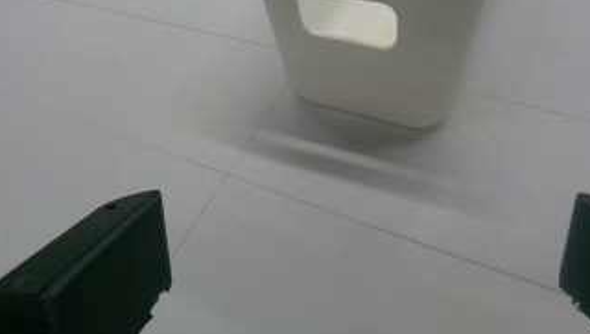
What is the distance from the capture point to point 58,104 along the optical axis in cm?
25.8

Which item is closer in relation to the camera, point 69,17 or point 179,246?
point 179,246

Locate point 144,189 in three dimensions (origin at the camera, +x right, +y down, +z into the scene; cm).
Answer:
(-7.6, 1.2, 21.0)

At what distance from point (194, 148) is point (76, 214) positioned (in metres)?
0.066

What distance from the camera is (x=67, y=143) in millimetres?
238

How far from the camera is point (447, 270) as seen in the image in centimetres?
16.0

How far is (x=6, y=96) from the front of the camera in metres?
0.270

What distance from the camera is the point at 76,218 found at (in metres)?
0.207

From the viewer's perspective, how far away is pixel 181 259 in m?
0.184

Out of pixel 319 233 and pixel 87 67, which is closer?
pixel 319 233

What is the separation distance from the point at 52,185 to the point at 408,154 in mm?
187

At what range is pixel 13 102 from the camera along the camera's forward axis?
0.266m

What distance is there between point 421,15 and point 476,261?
99 mm

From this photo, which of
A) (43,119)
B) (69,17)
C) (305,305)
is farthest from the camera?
(69,17)

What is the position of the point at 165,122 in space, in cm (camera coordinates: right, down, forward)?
(-7.3, -2.5, 23.4)

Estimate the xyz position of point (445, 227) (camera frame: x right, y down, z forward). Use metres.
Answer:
(0.066, 0.027, 0.170)

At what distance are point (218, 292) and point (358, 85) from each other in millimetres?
112

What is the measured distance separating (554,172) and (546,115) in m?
0.035

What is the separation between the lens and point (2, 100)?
268mm

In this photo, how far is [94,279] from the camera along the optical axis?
0.223ft

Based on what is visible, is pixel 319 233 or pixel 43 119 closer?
pixel 319 233

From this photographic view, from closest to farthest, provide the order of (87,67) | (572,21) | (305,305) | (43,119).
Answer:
(305,305)
(572,21)
(43,119)
(87,67)

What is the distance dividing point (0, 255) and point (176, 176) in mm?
90
